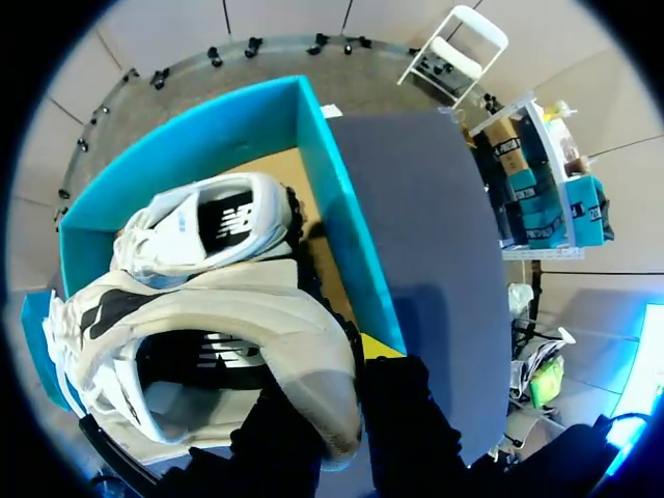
<question>Distance from camera to the spot at (x=380, y=136): does it exceed 5 inches?</question>
<answer>Yes.</answer>
<question>What's farther from the viewpoint: the spot at (x=307, y=192) or the spot at (x=441, y=121)?</question>
<answer>spot at (x=441, y=121)</answer>
<question>what is distance of the spot at (x=422, y=355) to the camera
Report lengths in inches.</question>
<answer>12.5</answer>
